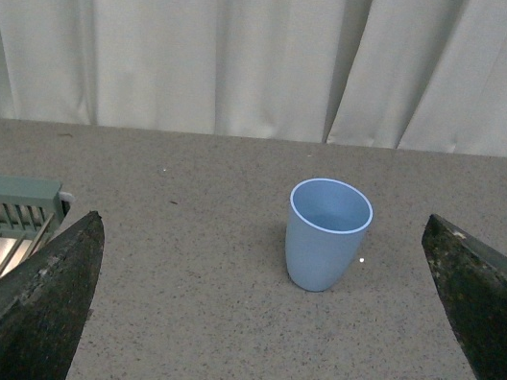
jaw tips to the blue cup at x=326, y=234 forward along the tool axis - 18.3 cm
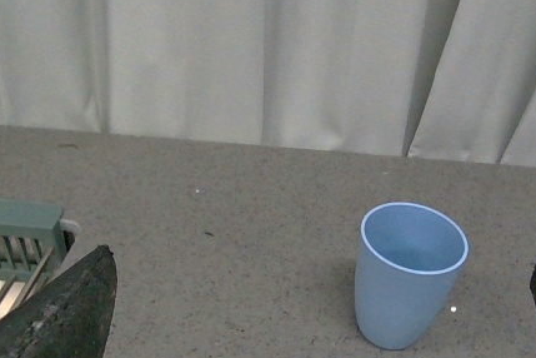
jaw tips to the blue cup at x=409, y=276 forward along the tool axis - 18.3 cm
